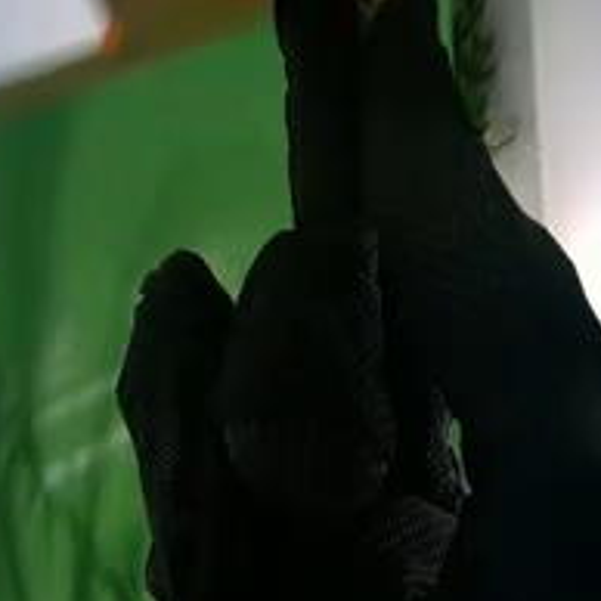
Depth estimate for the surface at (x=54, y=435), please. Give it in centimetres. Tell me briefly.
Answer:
From the viewpoint of this photo, the surface at (x=54, y=435) is 116.5 centimetres away.
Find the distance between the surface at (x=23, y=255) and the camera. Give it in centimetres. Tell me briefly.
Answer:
Looking through the camera, the surface at (x=23, y=255) is about 109.3 centimetres away.
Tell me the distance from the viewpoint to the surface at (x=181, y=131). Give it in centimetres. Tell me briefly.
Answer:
Measured from the camera, the surface at (x=181, y=131) is 113.9 centimetres away.
